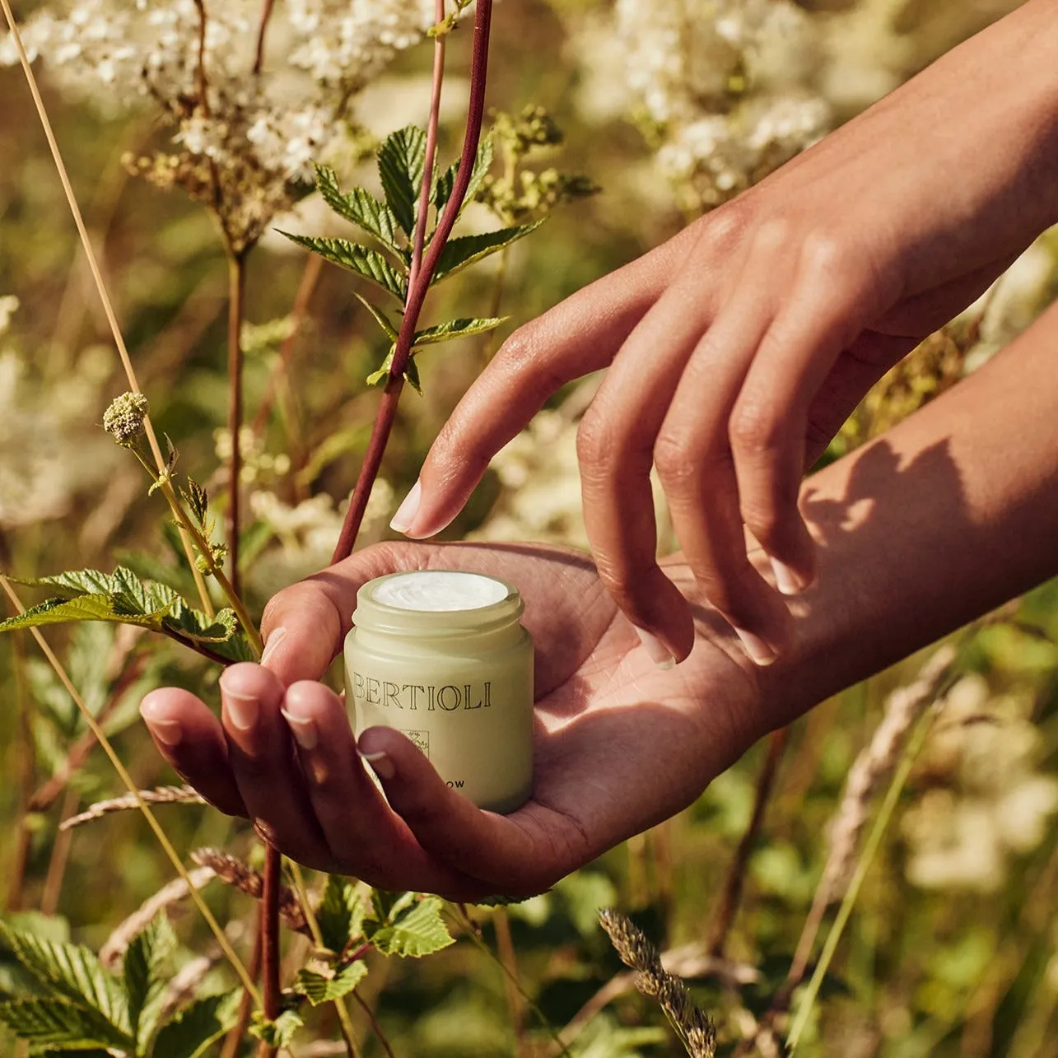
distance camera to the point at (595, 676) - 541 mm
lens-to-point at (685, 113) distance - 643 mm
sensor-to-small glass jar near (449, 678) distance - 454 mm
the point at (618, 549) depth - 443 mm
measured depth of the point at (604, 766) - 493 mm
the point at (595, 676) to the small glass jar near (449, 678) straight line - 95 mm
